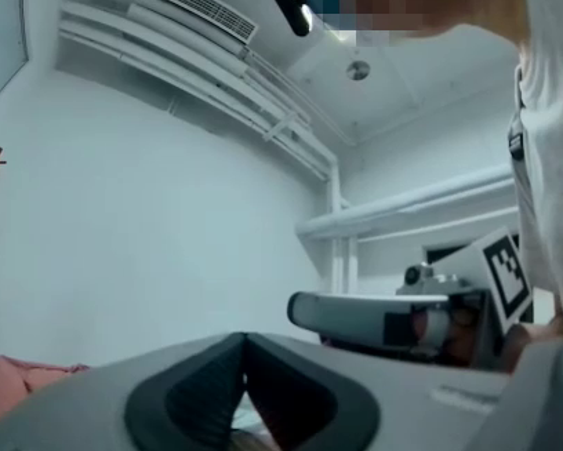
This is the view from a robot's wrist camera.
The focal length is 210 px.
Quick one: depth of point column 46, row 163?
29.9 in.
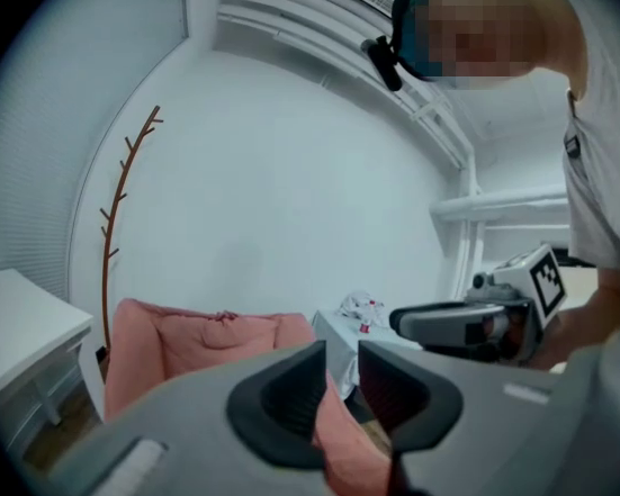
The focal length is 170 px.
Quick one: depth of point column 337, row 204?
49.8 in.
